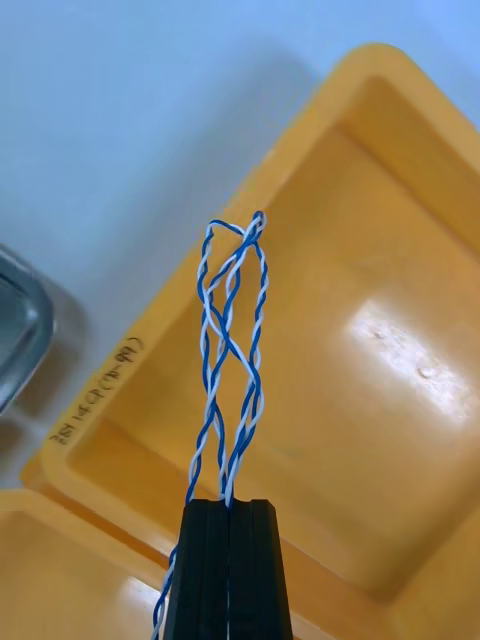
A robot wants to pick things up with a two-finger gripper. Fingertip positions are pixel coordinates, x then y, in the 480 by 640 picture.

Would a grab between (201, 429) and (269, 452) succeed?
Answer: Yes

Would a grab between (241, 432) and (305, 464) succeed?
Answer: No

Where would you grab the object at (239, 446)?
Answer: [[213, 405], [278, 440]]

